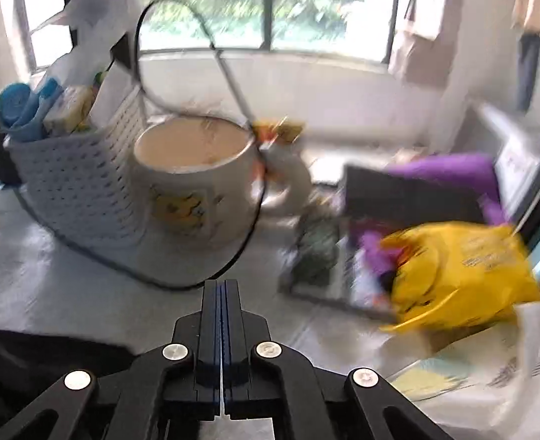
1. Distance of the spot at pixel (259, 257) from the lens in inches?
About 9.7 inches.
2. Is it the spot at pixel (446, 46) or the spot at pixel (268, 200) that's closer to the camera?
The spot at pixel (268, 200) is closest.
3. which of the spot at pixel (285, 219) and the spot at pixel (104, 117) does the camera see from farther away
That's the spot at pixel (285, 219).
4. How much distance separates the camera from the spot at pixel (194, 31) in inches?
It's 57.1 inches away.
5. how far away is the spot at pixel (400, 60) from the camera in this shot
I need it in inches.
About 60.6 inches from the camera.
6. Estimate the real-world distance between the spot at pixel (285, 219) and the spot at pixel (268, 200). I need it in inches.
Close to 0.9 inches.
7. how far away is the spot at pixel (259, 257) from the spot at pixel (194, 31)
I need it in inches.
That's roughly 65.3 inches.
